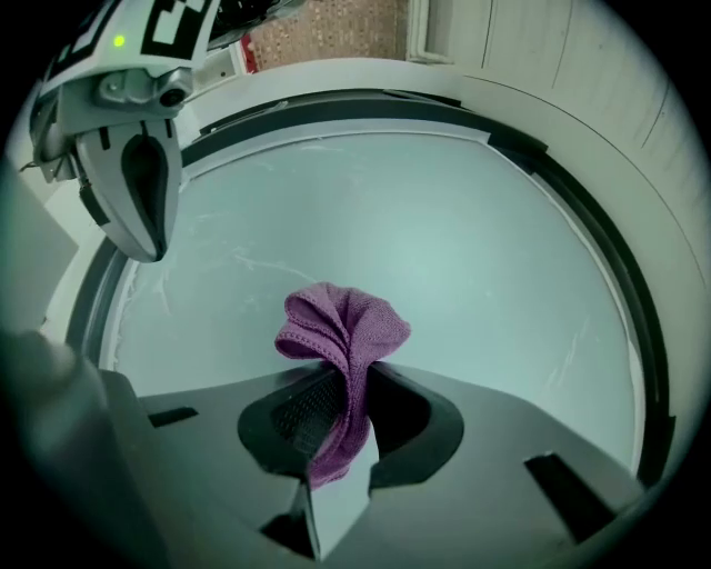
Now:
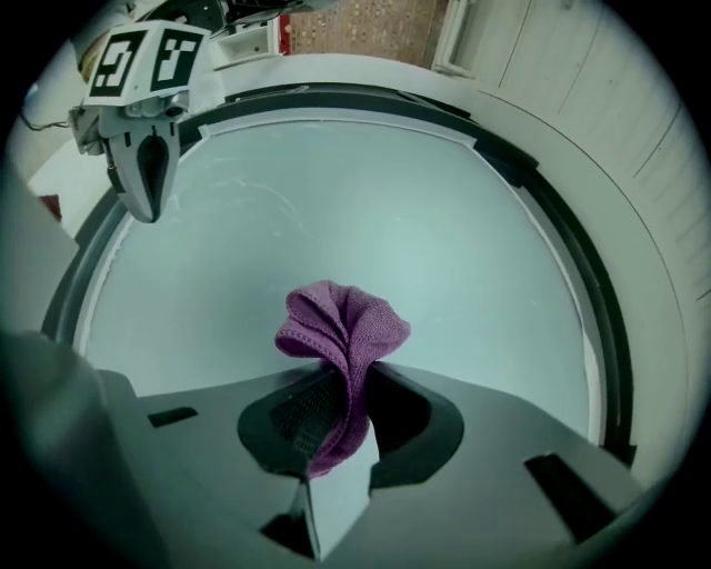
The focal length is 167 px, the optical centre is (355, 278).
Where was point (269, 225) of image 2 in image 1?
hidden
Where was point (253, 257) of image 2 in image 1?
hidden
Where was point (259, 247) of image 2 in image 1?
hidden
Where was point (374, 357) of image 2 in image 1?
on the gripper
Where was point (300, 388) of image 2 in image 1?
on the gripper
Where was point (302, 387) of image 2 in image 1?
on the gripper
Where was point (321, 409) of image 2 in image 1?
on the gripper
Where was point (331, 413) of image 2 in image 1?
on the gripper
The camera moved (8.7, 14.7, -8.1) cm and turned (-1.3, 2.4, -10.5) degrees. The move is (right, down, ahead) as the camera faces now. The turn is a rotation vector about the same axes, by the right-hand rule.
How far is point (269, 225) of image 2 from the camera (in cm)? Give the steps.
Match in image 1: hidden, so can't triangulate
Depth ≈ 23.8 cm
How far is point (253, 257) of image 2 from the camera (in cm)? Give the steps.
Match in image 1: hidden, so can't triangulate
Depth ≈ 21.0 cm
